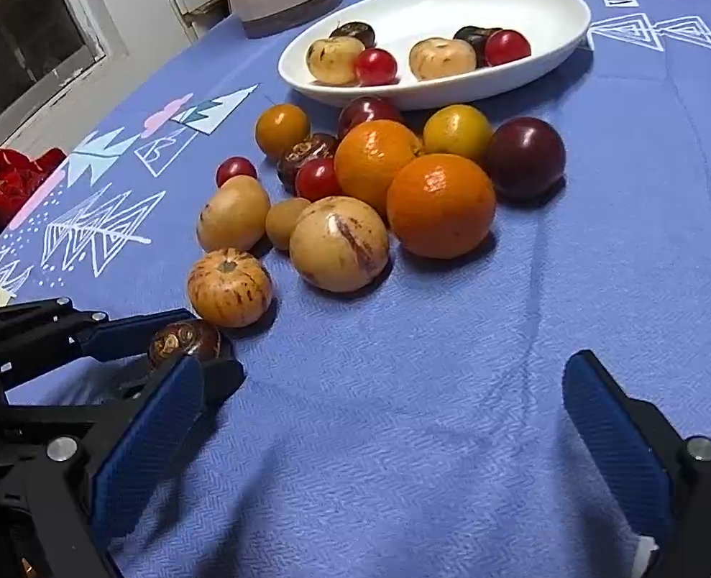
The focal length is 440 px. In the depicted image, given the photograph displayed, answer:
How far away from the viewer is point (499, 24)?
13.05 inches

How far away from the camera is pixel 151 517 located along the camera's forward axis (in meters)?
0.153

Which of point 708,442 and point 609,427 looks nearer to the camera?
point 708,442

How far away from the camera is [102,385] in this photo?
0.689 ft

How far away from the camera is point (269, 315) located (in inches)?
8.15

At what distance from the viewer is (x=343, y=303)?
19.8 cm

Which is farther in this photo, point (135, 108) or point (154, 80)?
point (154, 80)

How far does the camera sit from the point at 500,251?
0.188m

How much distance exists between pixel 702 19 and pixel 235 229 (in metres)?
0.446

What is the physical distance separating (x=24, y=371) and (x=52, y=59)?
5.405ft

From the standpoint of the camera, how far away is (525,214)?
19.6 centimetres

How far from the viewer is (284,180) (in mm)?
258

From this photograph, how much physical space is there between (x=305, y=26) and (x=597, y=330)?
54.5 cm

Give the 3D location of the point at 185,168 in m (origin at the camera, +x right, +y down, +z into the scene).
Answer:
(-0.143, -0.096, 0.339)

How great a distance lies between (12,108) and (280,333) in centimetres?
145.5

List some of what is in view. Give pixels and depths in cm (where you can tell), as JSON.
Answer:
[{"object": "water chestnut", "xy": [184, 341]}, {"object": "dish", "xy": [533, 5], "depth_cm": 31.6}]

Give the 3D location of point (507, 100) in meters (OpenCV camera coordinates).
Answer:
(0.100, -0.123, 0.260)

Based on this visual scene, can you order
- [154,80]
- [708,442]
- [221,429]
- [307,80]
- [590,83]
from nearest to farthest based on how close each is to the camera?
[708,442], [221,429], [590,83], [307,80], [154,80]
